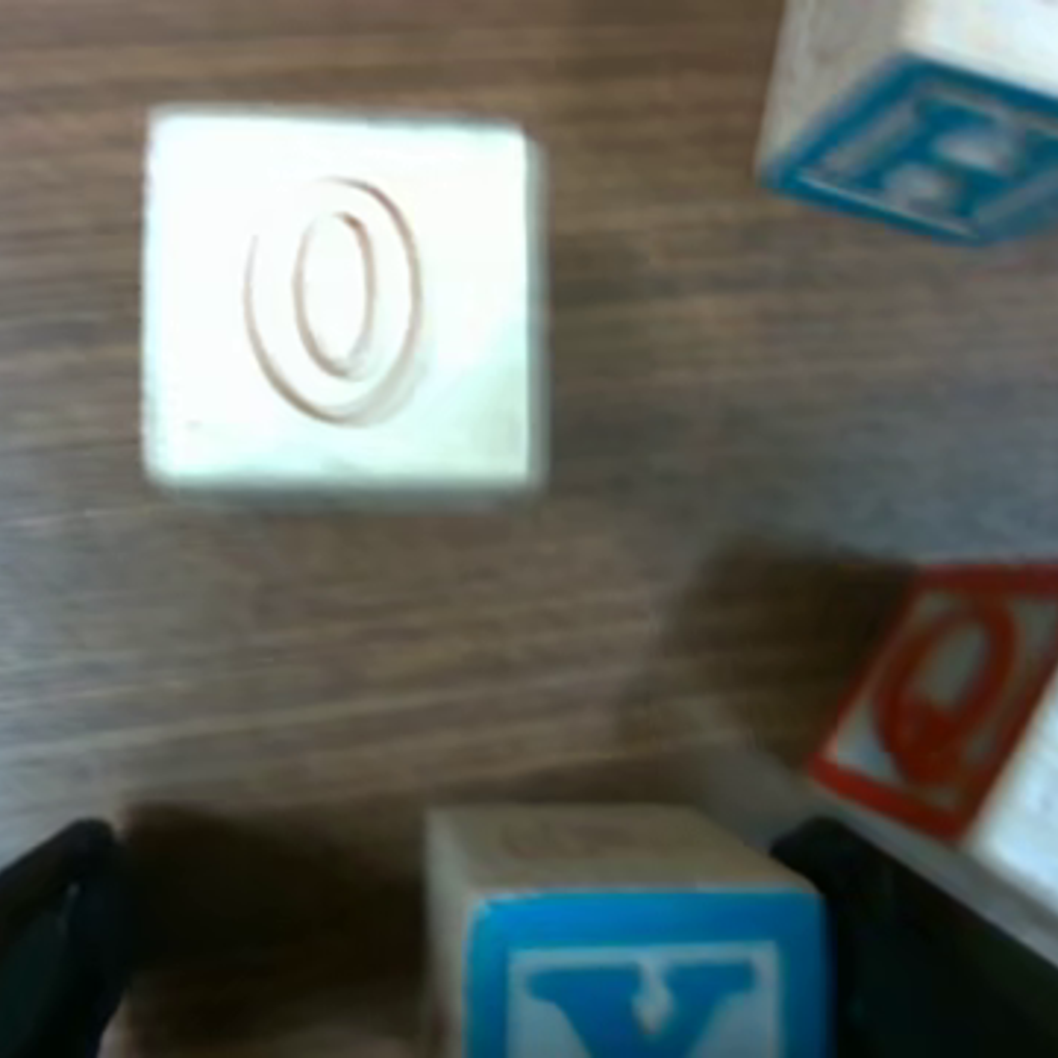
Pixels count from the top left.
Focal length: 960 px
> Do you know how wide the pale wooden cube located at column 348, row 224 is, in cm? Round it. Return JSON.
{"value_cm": 3}
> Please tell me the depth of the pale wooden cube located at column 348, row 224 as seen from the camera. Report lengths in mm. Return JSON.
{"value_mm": 81}
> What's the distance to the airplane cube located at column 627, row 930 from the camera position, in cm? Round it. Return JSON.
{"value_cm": 8}
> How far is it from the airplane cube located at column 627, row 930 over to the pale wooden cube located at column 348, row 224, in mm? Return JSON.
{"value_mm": 63}
